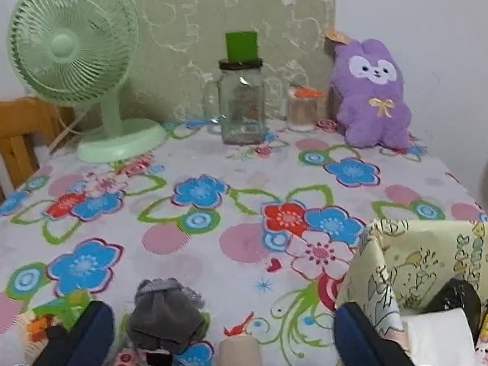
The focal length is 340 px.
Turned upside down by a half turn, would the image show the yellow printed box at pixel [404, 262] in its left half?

yes

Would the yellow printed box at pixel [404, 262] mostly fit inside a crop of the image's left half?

no

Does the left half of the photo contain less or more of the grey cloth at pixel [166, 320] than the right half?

more

